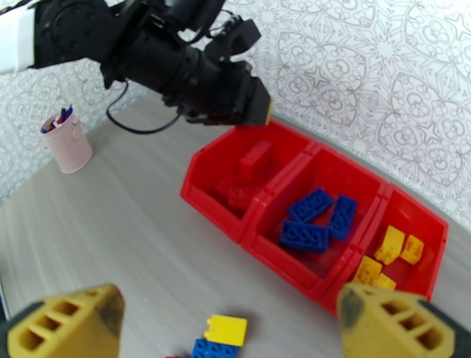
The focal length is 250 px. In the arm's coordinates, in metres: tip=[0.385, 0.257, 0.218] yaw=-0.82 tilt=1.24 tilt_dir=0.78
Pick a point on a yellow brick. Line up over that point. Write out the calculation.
Yellow brick: at (226, 330)
Going straight down, the gripper lands at: (248, 343)
Error right in the image ≈ -0.022 m
Error up in the image ≈ 0.014 m
Image right, in the arm's axes = (cos(yaw), sin(yaw)) = (cos(-0.82), sin(-0.82)) = (0.682, -0.731)
Image up, in the arm's axes = (-sin(yaw), cos(yaw)) = (0.731, 0.682)
Move = error right × image right + error up × image up = -0.022 × (0.682, -0.731) + 0.014 × (0.731, 0.682) = (-0.005, 0.026) m
Target = tip + move = (0.385, 0.257) + (-0.005, 0.026) = (0.380, 0.283) m
Distance to move = √((-0.005)² + 0.026²) = 0.026 m
Lined up before the move (within 0.02 m)? 0.026 ≥ 0.02, so no
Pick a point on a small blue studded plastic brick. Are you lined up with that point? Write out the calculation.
Small blue studded plastic brick: at (301, 236)
Going straight down, the gripper lands at: (248, 343)
Error right in the image ≈ 0.076 m
Error up in the image ≈ 0.136 m
Image right, in the arm's axes = (cos(yaw), sin(yaw)) = (cos(-0.82), sin(-0.82)) = (0.682, -0.731)
Image up, in the arm's axes = (-sin(yaw), cos(yaw)) = (0.731, 0.682)
Move = error right × image right + error up × image up = 0.076 × (0.682, -0.731) + 0.136 × (0.731, 0.682) = (0.151, 0.037) m
Target = tip + move = (0.385, 0.257) + (0.151, 0.037) = (0.536, 0.294) m
Distance to move = √(0.151² + 0.037²) = 0.155 m
Lined up (within 0.02 m)? 0.155 ≥ 0.02, so no
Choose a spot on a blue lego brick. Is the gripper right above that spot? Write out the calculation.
Blue lego brick: at (318, 202)
Going straight down, the gripper lands at: (248, 343)
Error right in the image ≈ 0.109 m
Error up in the image ≈ 0.187 m
Image right, in the arm's axes = (cos(yaw), sin(yaw)) = (cos(-0.82), sin(-0.82)) = (0.682, -0.731)
Image up, in the arm's axes = (-sin(yaw), cos(yaw)) = (0.731, 0.682)
Move = error right × image right + error up × image up = 0.109 × (0.682, -0.731) + 0.187 × (0.731, 0.682) = (0.211, 0.048) m
Target = tip + move = (0.385, 0.257) + (0.211, 0.048) = (0.596, 0.305) m
Distance to move = √(0.211² + 0.048²) = 0.216 m
Lined up (within 0.02 m)? 0.216 ≥ 0.02, so no
